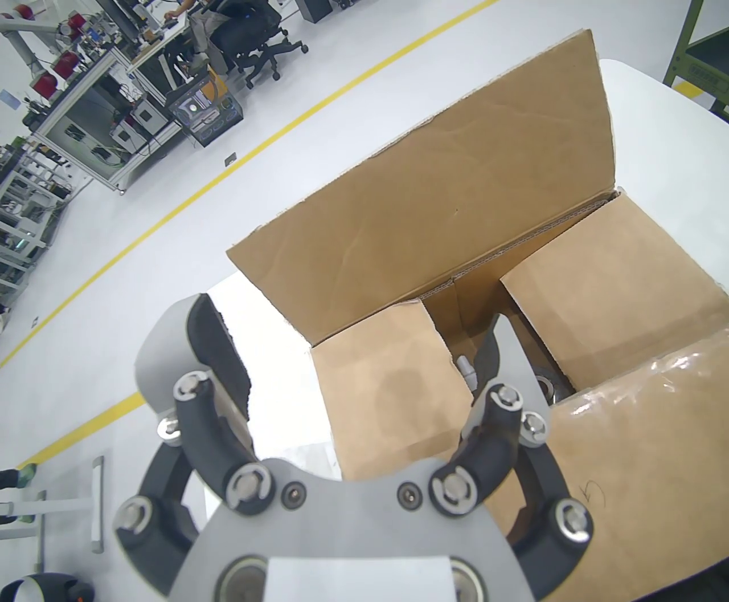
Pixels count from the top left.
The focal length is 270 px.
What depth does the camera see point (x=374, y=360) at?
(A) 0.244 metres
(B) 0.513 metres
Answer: A
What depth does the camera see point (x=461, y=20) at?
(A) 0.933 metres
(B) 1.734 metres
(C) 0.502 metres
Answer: B
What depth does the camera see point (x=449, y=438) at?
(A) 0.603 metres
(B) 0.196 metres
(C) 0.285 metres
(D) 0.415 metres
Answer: B
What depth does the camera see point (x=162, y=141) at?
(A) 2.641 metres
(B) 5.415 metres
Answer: A
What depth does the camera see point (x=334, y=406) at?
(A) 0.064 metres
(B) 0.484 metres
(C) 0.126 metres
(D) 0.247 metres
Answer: D
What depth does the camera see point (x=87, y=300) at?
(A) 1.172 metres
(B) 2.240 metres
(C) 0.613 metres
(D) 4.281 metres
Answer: B
